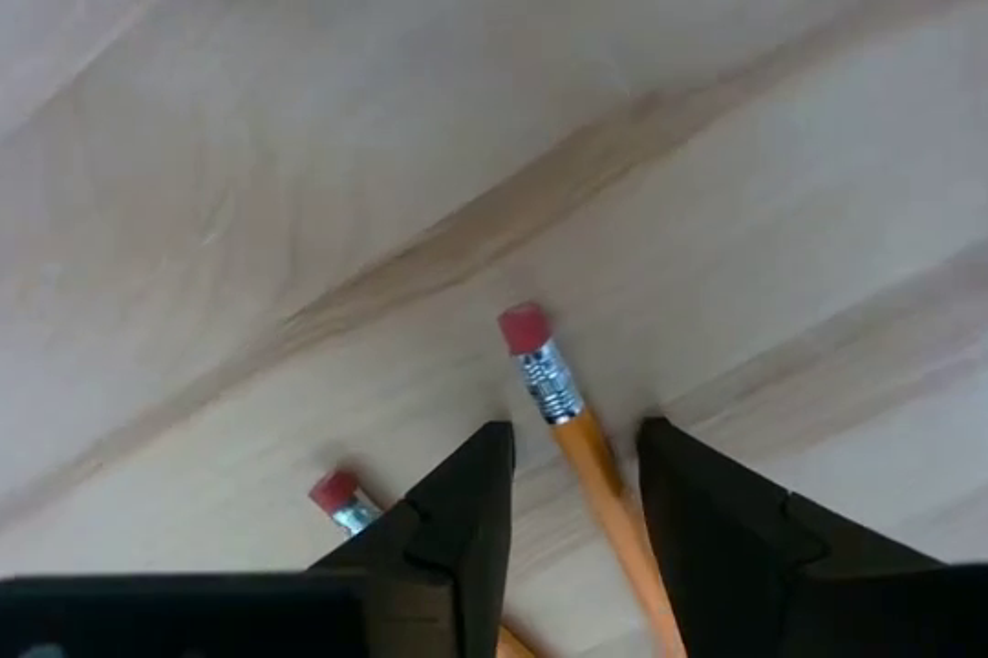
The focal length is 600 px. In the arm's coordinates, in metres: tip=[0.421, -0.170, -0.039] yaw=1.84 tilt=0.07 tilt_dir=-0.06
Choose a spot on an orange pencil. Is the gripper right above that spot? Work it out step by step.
Orange pencil: pixel (526, 329)
Going straight down, the gripper lands at: (571, 438)
Error right in the picture ≈ -0.008 m
Error up in the picture ≈ 0.023 m
Picture right, in the arm's axes = (cos(yaw), sin(yaw)) = (cos(1.84), sin(1.84)) = (-0.266, 0.964)
Picture up, in the arm's axes = (-sin(yaw), cos(yaw)) = (-0.964, -0.266)
Move = error right × picture right + error up × picture up = -0.008 × (-0.266, 0.964) + 0.023 × (-0.964, -0.266) = (-0.020, -0.014) m
New position = tip + move = (0.421, -0.170) + (-0.020, -0.014) = (0.401, -0.184) m
Distance to move = √((-0.020)² + (-0.014)²) = 0.024 m
Lined up (within 0.02 m)? 0.024 ≥ 0.02, so no
